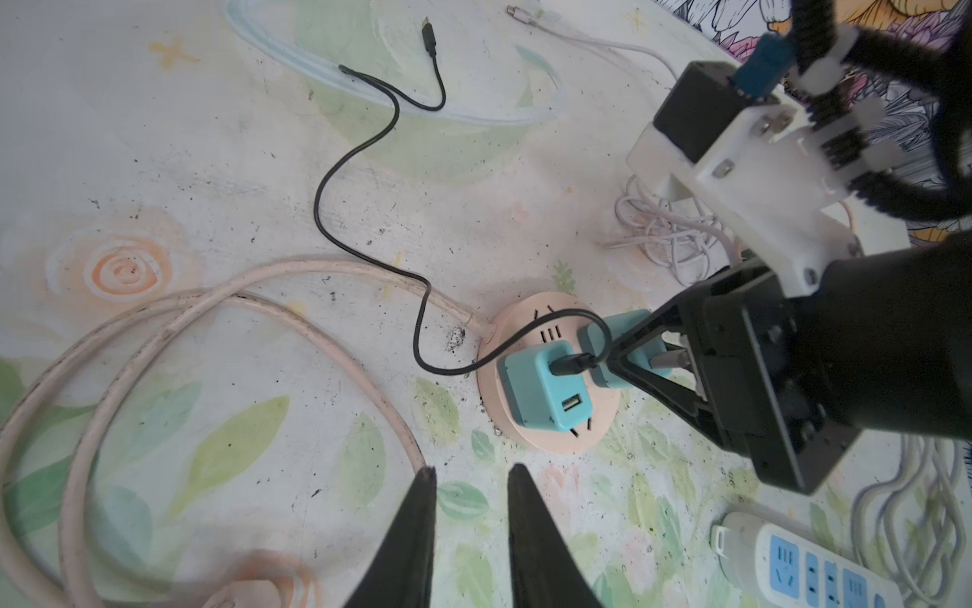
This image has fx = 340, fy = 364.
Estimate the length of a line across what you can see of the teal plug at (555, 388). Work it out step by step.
Real size ≈ 4.6 cm
Opposite edges: (509, 405), (583, 379)
Size in the image = √((583 - 509)² + (405 - 379)²) = 78 px
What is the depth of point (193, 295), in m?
0.19
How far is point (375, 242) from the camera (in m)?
0.23
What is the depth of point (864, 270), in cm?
11.2
